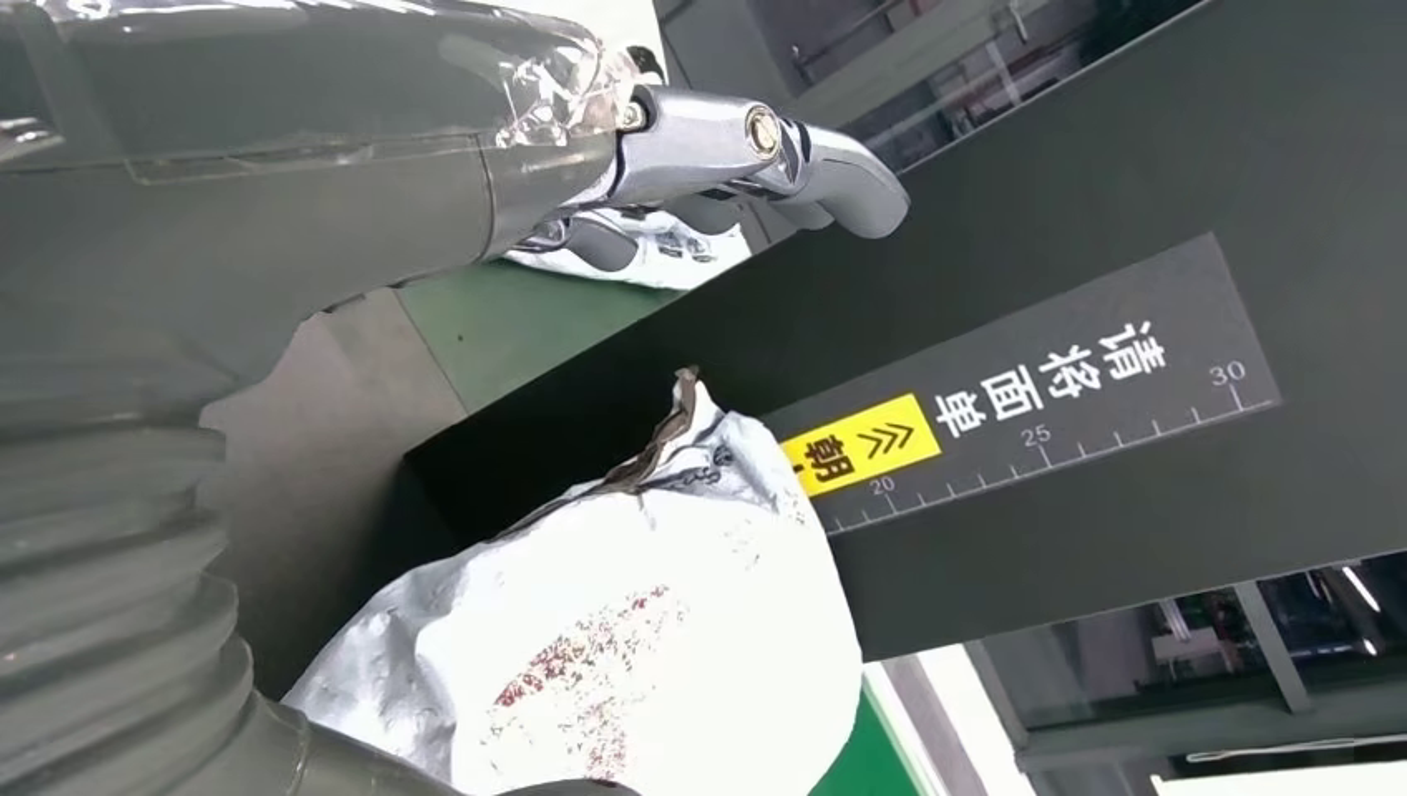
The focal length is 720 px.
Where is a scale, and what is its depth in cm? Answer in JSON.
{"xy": [1029, 417], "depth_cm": 18.1}
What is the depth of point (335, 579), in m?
0.24
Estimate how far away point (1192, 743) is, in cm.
144.5
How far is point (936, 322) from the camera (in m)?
0.18
